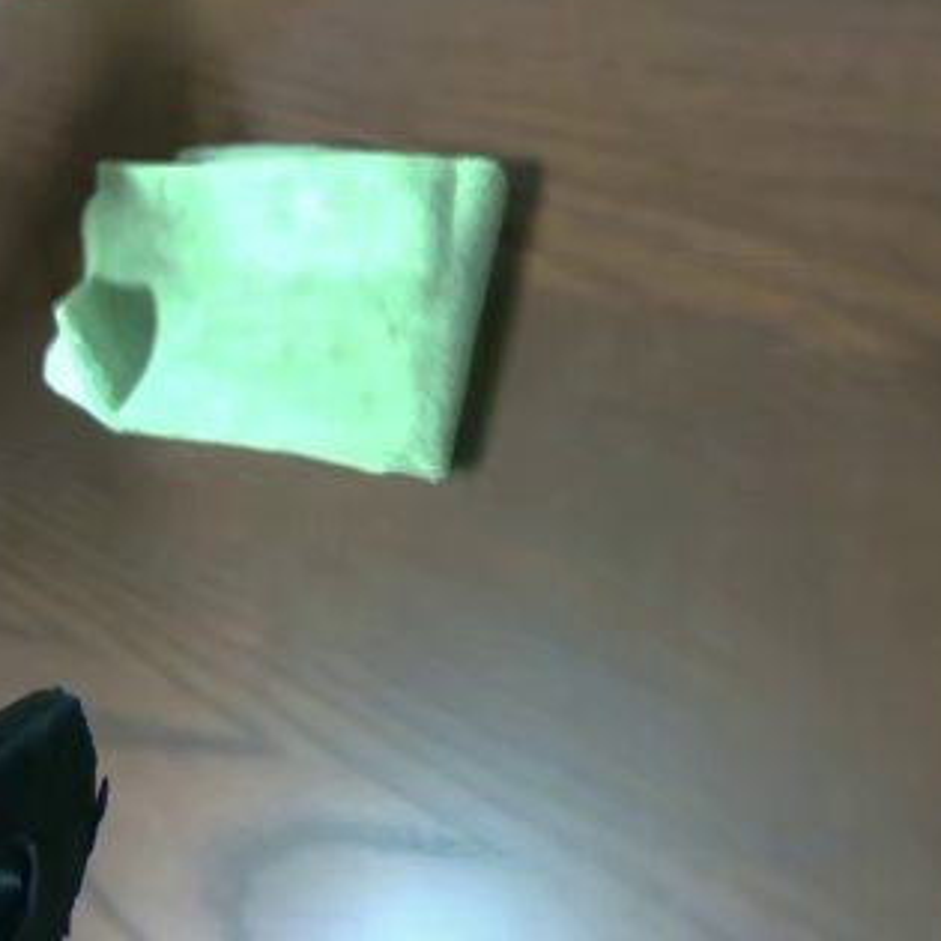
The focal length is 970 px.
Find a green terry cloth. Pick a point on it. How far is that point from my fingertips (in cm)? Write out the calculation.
Where the fingertips would meet: at (538, 755), depth ≈ 9.5 cm
Green terry cloth: at (267, 318), depth ≈ 34.5 cm
Forward = object depth − fingertip depth = 34.5 − 9.5 = 25.0 cm
Right of the fingertips ≈ -9.7 cm
Down from the fingertips ≈ -6.4 cm
Total distance = √(forward² + right² + down²) = √(25.0² + (-9.7)² + (-6.4)²) = 27.6 cm
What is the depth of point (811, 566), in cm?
28.3
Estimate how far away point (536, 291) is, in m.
0.35
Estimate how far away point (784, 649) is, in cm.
27.8
